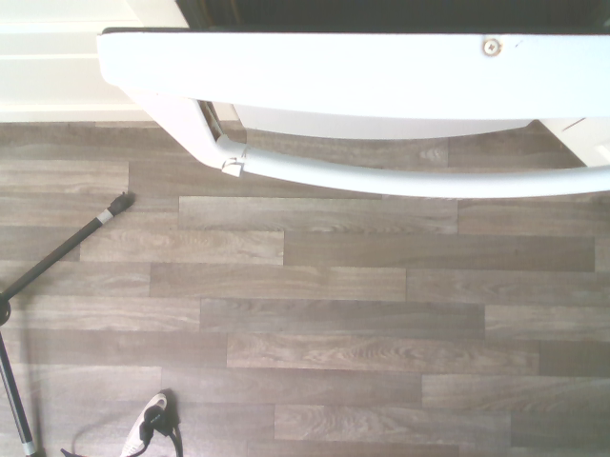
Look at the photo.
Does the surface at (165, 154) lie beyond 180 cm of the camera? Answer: no
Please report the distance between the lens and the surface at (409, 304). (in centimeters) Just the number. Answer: 117
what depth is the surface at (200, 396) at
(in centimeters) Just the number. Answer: 117
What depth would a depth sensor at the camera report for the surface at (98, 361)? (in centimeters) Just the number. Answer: 118
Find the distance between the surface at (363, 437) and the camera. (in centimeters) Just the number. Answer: 116
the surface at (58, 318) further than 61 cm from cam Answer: yes
